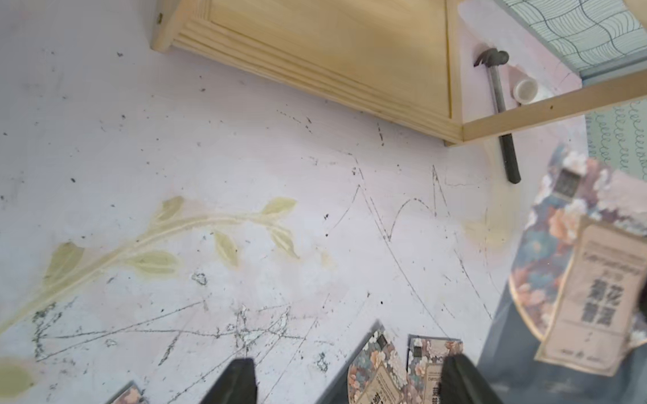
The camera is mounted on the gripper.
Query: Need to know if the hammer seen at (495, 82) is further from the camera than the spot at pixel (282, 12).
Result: Yes.
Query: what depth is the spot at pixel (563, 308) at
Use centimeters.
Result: 13.4 cm.
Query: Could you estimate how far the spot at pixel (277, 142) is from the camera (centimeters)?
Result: 28.9 cm.
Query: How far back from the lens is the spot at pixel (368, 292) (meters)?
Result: 0.327 m.
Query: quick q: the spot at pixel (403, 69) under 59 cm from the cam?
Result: Yes.
